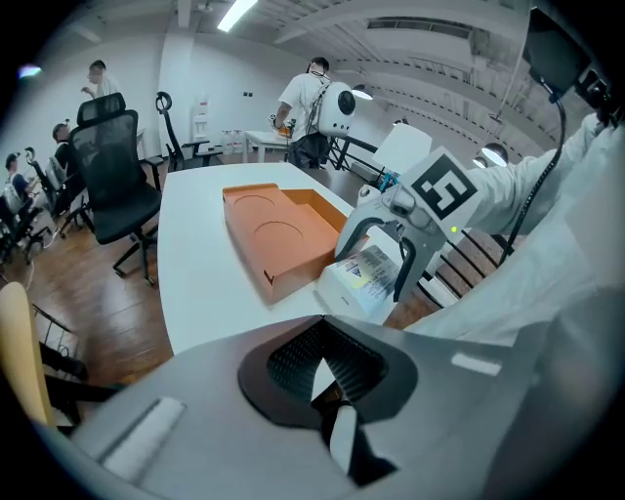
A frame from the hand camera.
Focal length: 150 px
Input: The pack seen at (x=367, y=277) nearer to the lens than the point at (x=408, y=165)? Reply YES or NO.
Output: YES
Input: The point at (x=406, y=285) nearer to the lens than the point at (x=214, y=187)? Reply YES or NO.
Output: YES
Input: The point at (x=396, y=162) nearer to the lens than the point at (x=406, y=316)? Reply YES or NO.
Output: YES
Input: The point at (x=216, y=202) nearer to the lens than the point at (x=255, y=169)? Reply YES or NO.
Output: YES
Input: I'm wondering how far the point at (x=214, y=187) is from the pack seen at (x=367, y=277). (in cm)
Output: approximately 49.5 cm
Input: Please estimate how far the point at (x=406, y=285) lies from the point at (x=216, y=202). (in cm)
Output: approximately 46.0 cm
